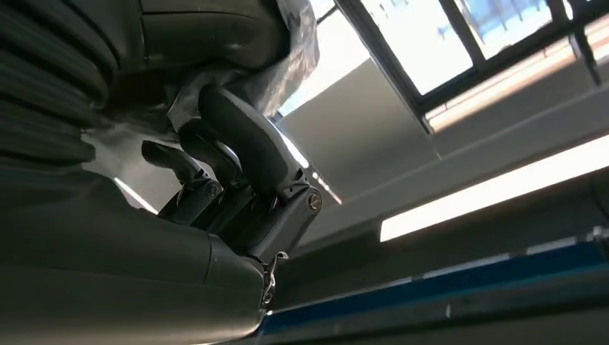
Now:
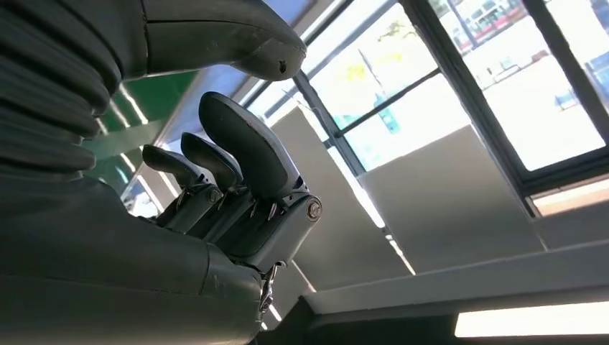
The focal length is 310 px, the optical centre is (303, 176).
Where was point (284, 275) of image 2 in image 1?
hidden
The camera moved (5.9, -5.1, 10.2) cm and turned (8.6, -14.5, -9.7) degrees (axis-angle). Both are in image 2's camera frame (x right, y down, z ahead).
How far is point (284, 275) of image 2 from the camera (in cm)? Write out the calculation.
Match in image 1: hidden, so can't triangulate
Depth: about 430.3 cm
